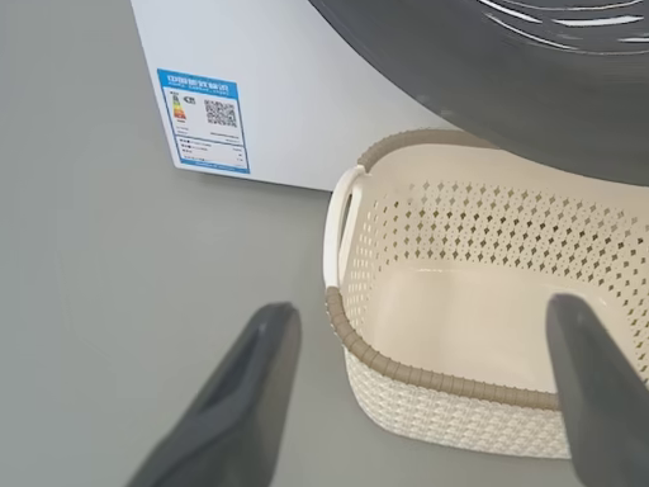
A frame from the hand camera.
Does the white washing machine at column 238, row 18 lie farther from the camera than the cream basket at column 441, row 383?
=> yes
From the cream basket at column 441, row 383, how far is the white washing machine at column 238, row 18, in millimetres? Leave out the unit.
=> 297
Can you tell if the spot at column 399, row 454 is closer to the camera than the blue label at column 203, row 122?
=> yes
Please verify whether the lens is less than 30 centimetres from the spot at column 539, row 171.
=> no
